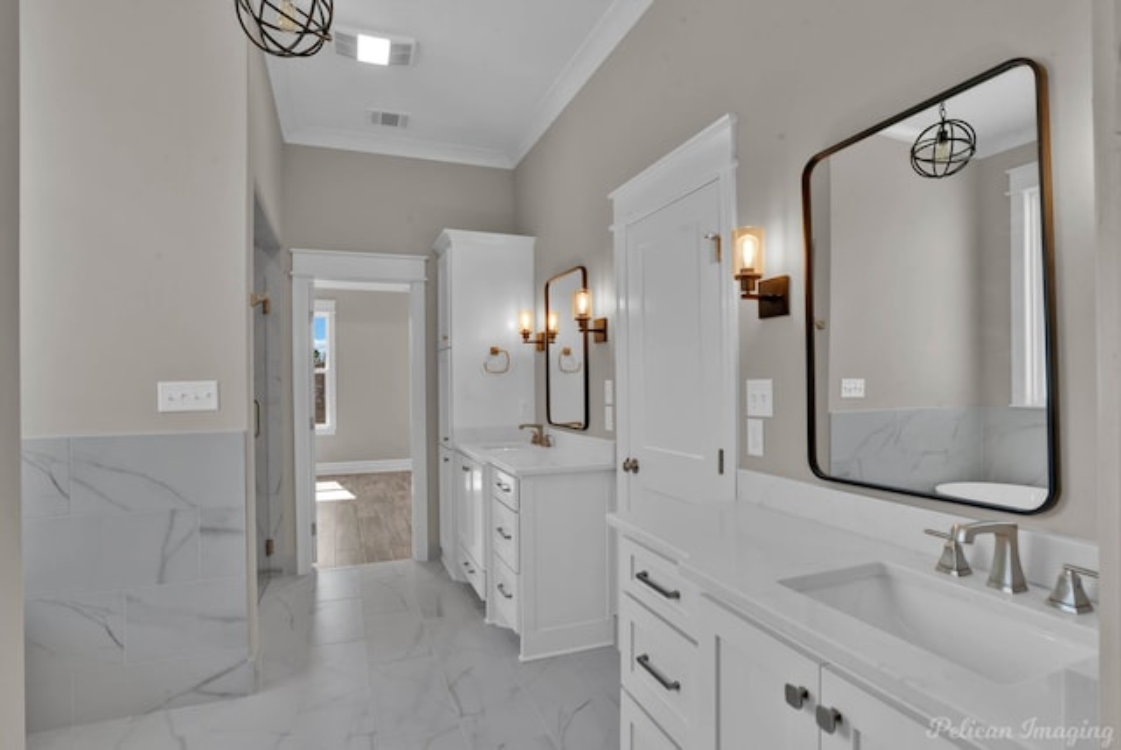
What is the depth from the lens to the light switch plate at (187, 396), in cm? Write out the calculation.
Edges: (156, 397), (218, 395)
True size parallel to the image plane ≈ 24.7 cm
Apparent size = sqrt((218 - 156)^2 + (397 - 395)^2) = 62 px
Focal length ≈ 620 px
Distance = focal length * true size / apparent size = 620 * 24.7 / 62 = 247.0 cm
